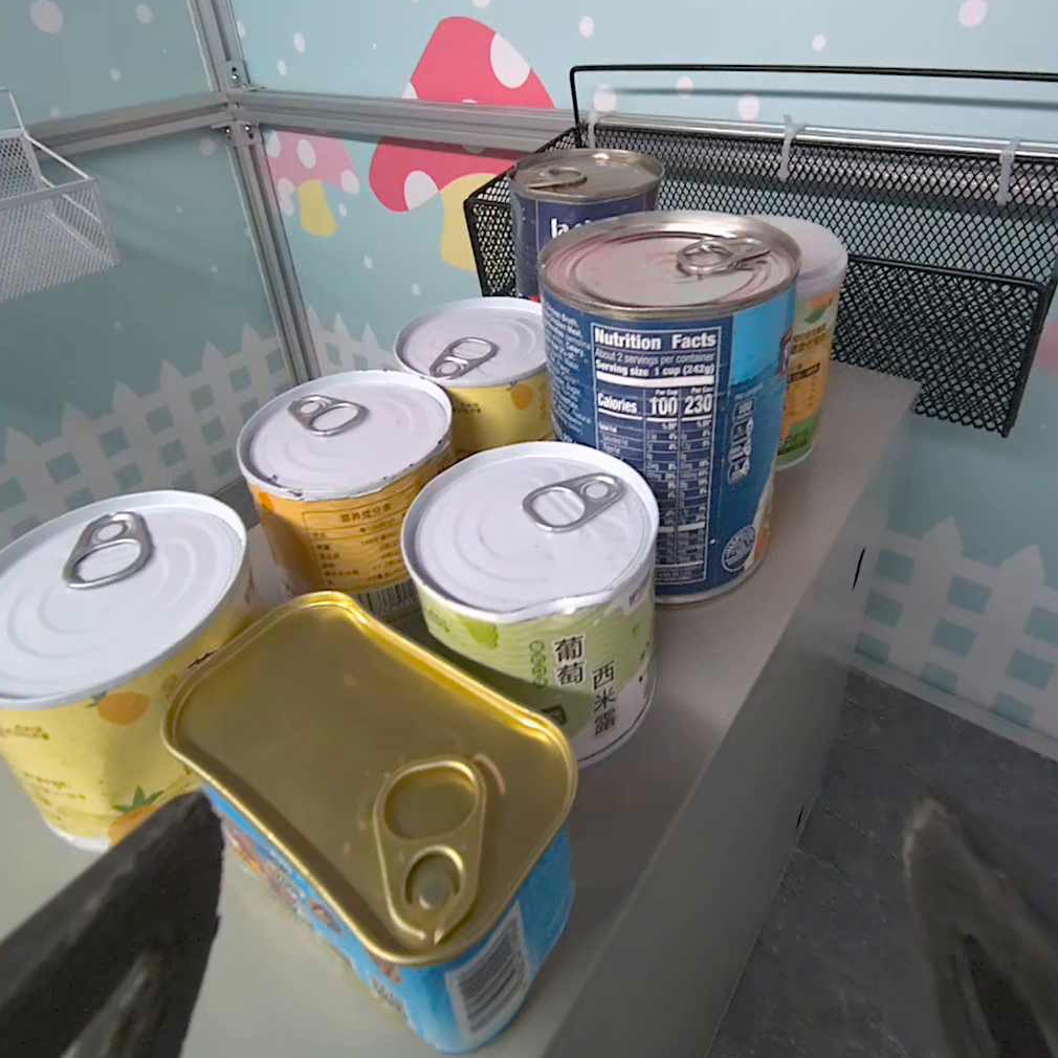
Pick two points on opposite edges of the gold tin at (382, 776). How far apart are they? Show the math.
True span ≈ 10.4 cm
Edges: (243, 632), (552, 952)
Apparent span = √((552 − 243)² + (952 − 632)²) = 445 px
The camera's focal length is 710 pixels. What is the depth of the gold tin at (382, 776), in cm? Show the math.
Distance = focal length × true span ÷ apparent span = 710 × 10.4 ÷ 445 = 16.6 cm
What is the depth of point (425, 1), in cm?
67.6
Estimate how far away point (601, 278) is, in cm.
22.1
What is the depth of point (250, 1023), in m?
0.16
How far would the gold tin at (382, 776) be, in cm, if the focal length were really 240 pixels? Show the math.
Distance = focal length × true span ÷ apparent span = 240 × 10.4 ÷ 445 = 5.6 cm
